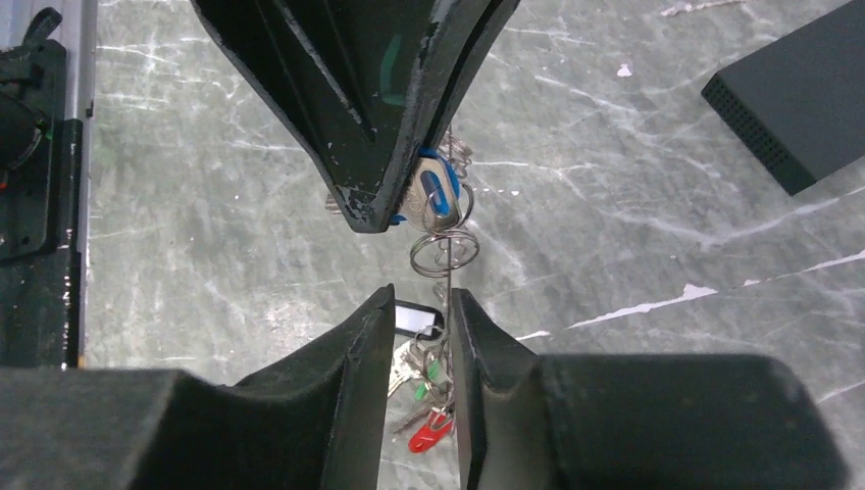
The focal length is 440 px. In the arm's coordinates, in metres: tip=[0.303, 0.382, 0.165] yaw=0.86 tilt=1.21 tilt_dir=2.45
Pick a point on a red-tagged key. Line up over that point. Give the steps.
Red-tagged key: at (434, 431)
Spot straight below the gripper: (448, 348)
Error right in the picture ≈ -0.009 m
Error up in the picture ≈ -0.051 m
Picture right, in the arm's axes = (cos(yaw), sin(yaw)) = (cos(0.86), sin(0.86)) = (0.652, 0.758)
Picture up, in the arm's axes = (-sin(yaw), cos(yaw)) = (-0.758, 0.652)
Move = error right × picture right + error up × picture up = -0.009 × (0.652, 0.758) + (-0.051) × (-0.758, 0.652) = (0.033, -0.040) m
New position = tip + move = (0.303, 0.382) + (0.033, -0.040) = (0.336, 0.342) m
Distance to move = √(0.033² + (-0.040)²) = 0.052 m
Lined up before moving (within 0.02 m)? 0.052 ≥ 0.02, so no
